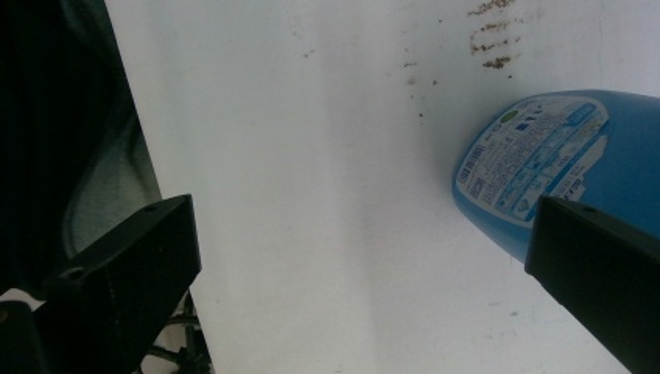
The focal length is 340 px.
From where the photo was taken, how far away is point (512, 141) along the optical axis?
0.176 meters

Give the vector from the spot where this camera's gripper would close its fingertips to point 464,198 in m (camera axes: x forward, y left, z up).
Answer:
(0.087, -0.071, -0.001)

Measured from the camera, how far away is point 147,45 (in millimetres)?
219

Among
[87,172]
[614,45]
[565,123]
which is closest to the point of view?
[565,123]

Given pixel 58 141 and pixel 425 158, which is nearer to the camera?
pixel 425 158

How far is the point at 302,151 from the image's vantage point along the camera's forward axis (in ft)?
0.752

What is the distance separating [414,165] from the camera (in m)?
0.228

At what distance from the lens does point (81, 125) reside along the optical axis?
309 mm

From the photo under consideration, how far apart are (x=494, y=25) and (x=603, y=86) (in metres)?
0.080

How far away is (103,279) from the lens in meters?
0.060

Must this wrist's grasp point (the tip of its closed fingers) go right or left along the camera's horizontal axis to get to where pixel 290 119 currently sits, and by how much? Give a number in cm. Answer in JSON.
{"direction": "left", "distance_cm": 3.5}

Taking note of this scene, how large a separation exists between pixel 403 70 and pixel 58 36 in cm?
30.1

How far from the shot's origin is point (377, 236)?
0.240m

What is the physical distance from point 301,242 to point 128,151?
21.2cm

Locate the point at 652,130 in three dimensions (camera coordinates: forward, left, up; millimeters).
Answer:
(118, -114, 20)

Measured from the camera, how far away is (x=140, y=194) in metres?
0.331

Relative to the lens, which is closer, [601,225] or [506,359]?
[601,225]

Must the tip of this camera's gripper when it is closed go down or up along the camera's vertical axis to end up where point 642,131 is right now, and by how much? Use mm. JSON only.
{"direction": "up", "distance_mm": 26}

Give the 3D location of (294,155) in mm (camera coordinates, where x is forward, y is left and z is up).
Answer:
(230, 23, 21)

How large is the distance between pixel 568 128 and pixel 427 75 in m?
0.092

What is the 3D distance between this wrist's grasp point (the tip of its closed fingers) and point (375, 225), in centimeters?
13.0

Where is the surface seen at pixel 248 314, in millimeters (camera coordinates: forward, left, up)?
(259, 62, -98)

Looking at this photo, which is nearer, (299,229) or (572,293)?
(572,293)

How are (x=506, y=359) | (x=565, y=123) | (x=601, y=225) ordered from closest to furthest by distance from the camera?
(x=601, y=225), (x=565, y=123), (x=506, y=359)

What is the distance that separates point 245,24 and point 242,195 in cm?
11.2

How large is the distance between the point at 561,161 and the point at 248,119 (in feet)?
0.581

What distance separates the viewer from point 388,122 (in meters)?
0.222
